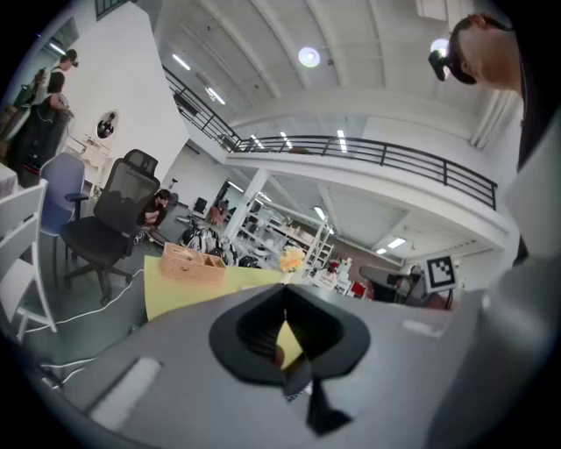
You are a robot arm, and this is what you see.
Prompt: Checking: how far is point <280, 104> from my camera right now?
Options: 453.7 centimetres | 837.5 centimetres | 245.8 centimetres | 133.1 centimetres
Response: 453.7 centimetres

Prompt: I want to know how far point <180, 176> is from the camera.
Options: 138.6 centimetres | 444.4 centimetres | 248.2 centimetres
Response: 444.4 centimetres

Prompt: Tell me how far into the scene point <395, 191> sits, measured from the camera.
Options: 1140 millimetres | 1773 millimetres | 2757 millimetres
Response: 1773 millimetres

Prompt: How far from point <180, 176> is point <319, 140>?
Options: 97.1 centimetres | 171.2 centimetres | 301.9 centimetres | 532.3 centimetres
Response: 532.3 centimetres

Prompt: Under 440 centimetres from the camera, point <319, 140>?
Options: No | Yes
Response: Yes

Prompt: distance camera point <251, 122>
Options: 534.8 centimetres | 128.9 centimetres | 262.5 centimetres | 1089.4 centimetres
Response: 534.8 centimetres

